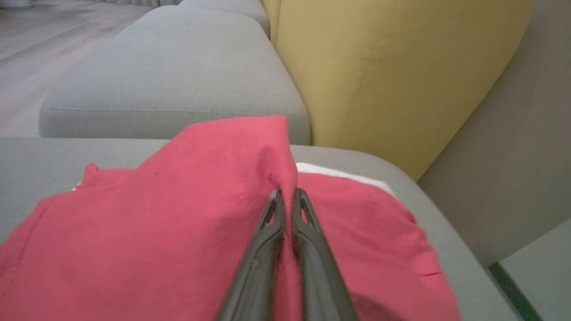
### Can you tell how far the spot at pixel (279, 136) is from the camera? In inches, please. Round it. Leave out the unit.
5

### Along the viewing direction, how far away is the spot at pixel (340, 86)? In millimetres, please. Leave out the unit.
433

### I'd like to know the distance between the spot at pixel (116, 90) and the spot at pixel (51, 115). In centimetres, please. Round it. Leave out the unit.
12

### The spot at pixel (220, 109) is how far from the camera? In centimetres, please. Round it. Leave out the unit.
45

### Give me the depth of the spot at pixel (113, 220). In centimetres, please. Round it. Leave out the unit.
15

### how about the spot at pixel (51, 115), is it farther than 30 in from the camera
no

